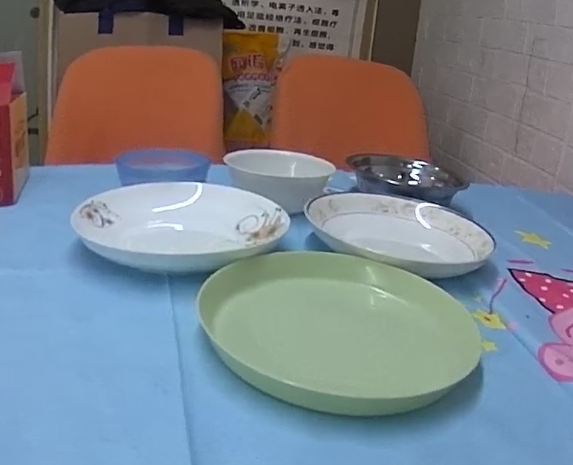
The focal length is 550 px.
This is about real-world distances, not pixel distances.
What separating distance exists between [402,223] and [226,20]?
1.021 meters

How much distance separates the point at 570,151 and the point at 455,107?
0.483m

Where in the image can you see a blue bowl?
(162,166)

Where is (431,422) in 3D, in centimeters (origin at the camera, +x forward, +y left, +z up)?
(27.8, -8.0, -10.0)

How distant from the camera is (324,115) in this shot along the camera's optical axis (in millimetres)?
1201

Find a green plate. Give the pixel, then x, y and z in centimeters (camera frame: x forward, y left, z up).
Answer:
[340, 339], at (34.8, -3.5, -6.8)

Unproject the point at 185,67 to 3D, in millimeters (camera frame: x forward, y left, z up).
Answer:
(1102, 202, 350)

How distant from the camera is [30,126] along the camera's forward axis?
1.537 metres

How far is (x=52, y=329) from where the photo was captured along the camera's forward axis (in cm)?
32.1

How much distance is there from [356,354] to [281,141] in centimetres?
88.9

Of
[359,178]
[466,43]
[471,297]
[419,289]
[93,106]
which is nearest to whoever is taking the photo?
[419,289]

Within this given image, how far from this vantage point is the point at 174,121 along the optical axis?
3.606 feet

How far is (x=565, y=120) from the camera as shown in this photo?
96.8 cm

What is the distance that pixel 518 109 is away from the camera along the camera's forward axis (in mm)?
1123

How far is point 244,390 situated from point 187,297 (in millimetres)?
110

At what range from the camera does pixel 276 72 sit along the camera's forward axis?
1.561 metres

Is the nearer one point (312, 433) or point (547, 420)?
point (312, 433)

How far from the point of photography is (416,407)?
0.912ft

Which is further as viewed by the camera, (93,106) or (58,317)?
(93,106)
